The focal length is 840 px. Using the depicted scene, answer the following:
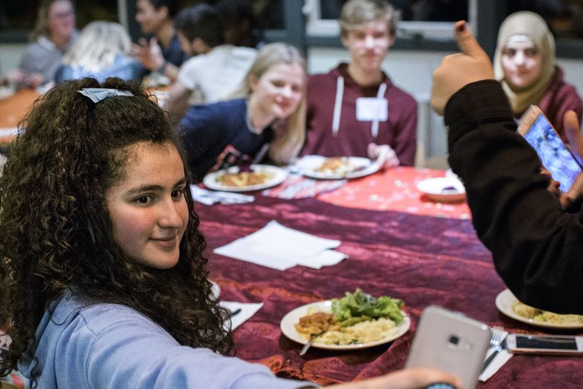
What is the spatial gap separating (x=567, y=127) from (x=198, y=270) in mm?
755

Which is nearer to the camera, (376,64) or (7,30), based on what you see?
(376,64)

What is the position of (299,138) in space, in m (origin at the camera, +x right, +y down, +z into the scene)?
(0.04, -0.26, 3.87)

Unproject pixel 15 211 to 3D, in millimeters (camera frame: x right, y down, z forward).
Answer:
(-468, 29, 1435)

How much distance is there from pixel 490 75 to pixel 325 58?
536 cm

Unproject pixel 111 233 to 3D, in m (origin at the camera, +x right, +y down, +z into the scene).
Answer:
(-0.30, 0.07, 1.40)

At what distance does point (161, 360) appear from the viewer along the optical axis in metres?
1.07

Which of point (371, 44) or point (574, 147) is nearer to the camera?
point (574, 147)

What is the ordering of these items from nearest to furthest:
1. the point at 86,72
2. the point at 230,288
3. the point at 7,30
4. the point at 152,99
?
the point at 152,99, the point at 230,288, the point at 86,72, the point at 7,30

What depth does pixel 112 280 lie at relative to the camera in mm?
1379

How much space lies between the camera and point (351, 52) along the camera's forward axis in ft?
14.2

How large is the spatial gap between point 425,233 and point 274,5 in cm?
453

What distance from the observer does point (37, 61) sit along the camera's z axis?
6.79 metres

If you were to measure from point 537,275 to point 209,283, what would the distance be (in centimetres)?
71

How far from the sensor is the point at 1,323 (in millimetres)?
2154

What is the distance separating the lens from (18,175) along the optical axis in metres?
1.45

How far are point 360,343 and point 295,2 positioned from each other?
16.5 feet

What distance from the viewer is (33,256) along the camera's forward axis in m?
1.40

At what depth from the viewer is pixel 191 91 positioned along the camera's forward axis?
5.14m

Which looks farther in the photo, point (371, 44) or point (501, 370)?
point (371, 44)

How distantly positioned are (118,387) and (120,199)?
37cm

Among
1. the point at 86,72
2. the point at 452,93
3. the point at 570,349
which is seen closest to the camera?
the point at 452,93

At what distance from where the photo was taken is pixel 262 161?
3870 mm
